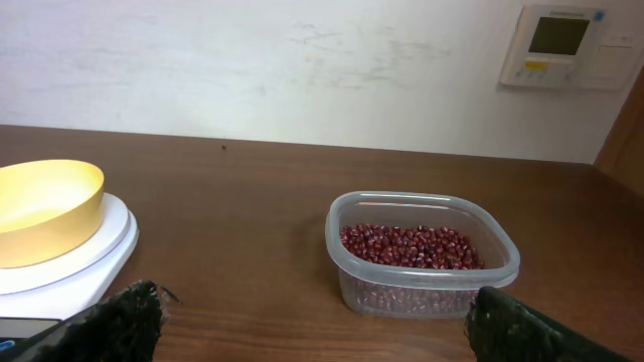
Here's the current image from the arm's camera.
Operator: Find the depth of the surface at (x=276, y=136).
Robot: 24.5 inches
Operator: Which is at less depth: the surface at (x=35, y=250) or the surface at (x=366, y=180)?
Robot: the surface at (x=35, y=250)
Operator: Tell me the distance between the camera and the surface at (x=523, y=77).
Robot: 21.8 inches
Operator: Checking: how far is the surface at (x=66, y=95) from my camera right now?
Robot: 22.9 inches
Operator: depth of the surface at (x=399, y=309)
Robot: 11.0 inches
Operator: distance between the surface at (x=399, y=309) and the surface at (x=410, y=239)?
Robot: 2.9 inches
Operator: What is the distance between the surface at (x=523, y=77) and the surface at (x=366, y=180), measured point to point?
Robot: 12.9 inches
